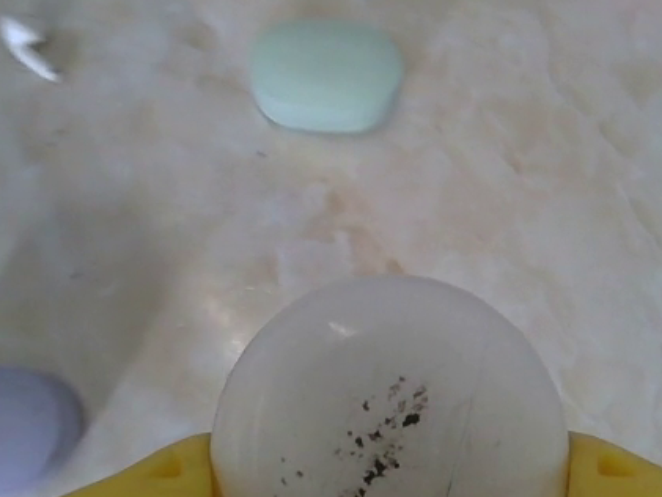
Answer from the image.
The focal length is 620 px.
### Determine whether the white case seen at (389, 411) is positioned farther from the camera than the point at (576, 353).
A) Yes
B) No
B)

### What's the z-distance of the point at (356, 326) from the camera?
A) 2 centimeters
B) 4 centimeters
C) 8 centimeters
C)

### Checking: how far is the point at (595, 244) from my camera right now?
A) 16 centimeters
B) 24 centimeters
B)

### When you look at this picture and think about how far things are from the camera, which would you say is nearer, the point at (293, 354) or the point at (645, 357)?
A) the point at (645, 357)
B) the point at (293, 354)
B)

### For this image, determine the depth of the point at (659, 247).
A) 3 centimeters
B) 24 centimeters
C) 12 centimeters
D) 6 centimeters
B)

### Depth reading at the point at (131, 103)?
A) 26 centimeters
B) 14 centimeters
A)

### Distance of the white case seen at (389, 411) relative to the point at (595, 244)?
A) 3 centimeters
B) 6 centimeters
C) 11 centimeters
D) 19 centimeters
D)

